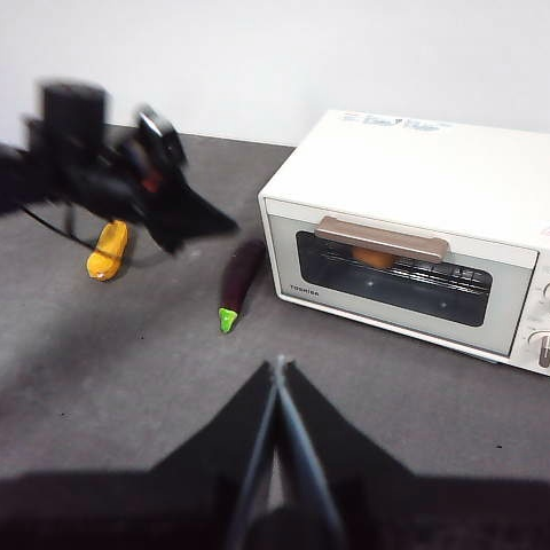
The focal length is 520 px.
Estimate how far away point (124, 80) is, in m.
1.07
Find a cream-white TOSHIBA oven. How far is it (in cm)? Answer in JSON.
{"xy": [470, 240], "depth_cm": 50.1}
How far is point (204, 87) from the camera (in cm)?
101.2
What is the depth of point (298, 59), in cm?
89.8
